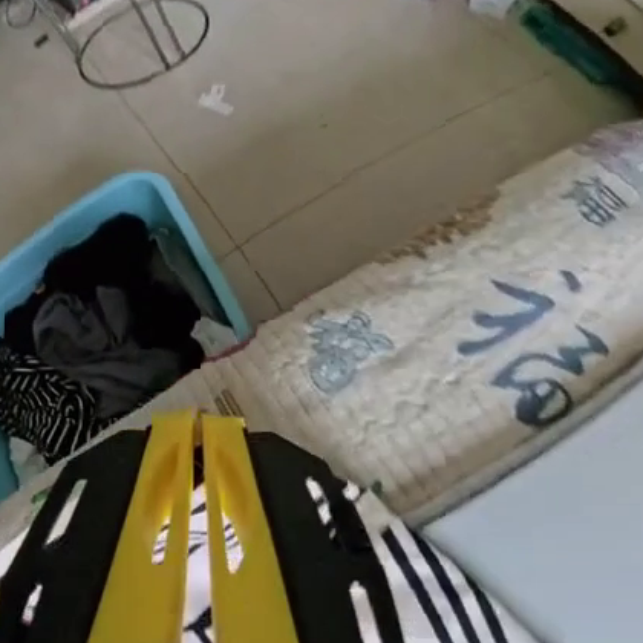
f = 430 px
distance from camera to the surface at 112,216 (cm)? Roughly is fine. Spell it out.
Sixty centimetres.
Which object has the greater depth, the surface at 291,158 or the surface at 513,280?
The surface at 291,158.
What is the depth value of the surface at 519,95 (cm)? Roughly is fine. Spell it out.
Ninety-two centimetres.
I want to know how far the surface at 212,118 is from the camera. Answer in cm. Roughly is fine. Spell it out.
Ninety centimetres.
